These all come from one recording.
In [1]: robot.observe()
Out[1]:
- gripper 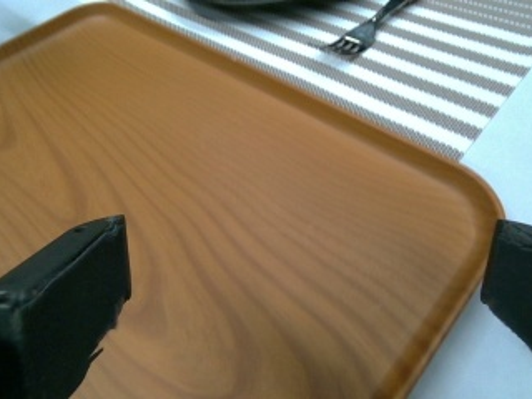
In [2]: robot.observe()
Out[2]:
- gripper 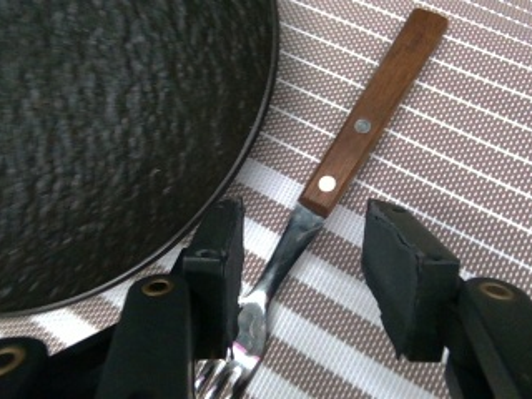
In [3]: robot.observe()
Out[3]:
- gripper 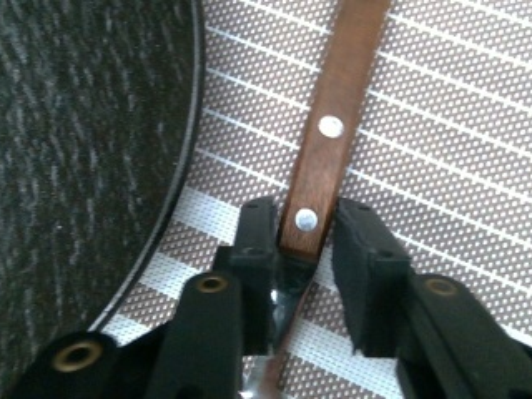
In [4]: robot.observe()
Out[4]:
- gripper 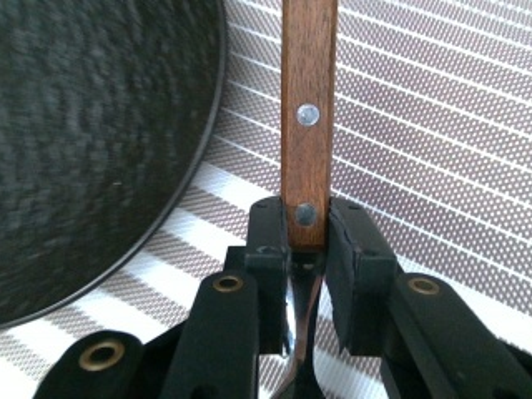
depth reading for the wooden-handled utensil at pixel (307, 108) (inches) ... 3.3
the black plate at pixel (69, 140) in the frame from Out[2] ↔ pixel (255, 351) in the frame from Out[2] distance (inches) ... 4.6
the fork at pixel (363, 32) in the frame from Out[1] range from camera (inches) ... 10.5
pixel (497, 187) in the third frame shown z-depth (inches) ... 4.3
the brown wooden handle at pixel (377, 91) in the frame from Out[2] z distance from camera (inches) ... 5.7
